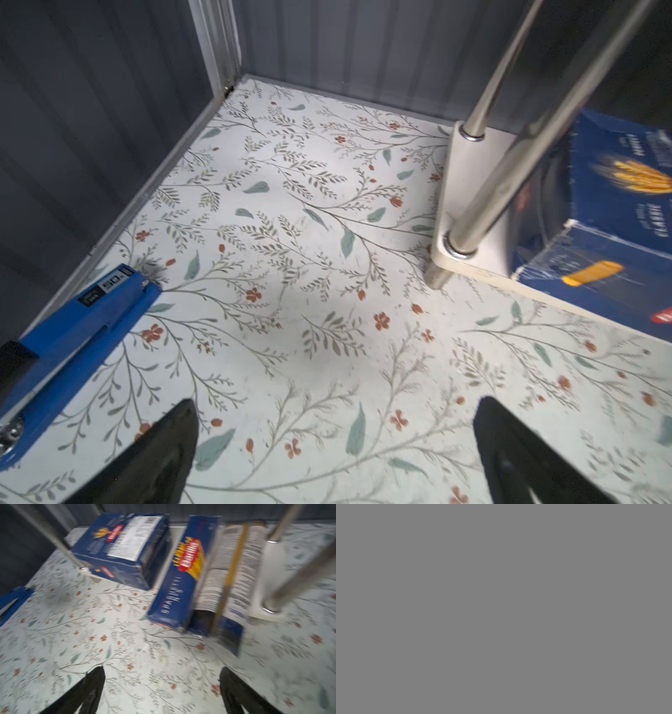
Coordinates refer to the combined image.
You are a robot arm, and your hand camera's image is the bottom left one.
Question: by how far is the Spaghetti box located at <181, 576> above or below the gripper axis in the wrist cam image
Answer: Up: 3.7 cm.

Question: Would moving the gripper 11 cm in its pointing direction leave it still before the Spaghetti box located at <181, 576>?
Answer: Yes.

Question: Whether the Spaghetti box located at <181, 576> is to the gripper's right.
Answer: Yes.

